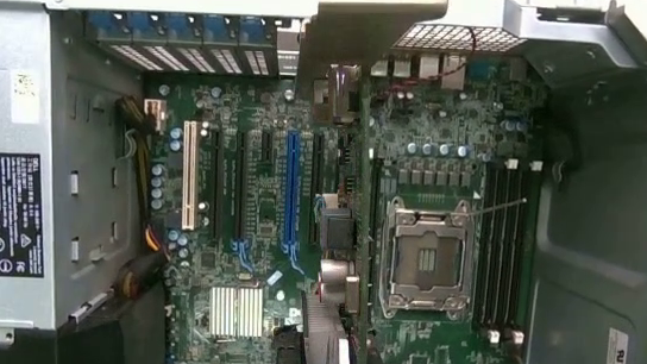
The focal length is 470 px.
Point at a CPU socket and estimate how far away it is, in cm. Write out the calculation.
Location: (425, 271)
Edge pixels: (424, 309), (428, 211)
Span in the image = √((428 - 424)² + (309 - 211)²) = 98 px
True span ≈ 8.3 cm
Distance from the camera = focal length · true span / span in the image = 470 · 8.3 / 98 = 39.8 cm
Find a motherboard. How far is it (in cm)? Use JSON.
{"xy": [256, 174], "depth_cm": 38.1}
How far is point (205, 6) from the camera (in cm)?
22.4
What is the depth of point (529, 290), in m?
0.40
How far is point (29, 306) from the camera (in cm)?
24.4
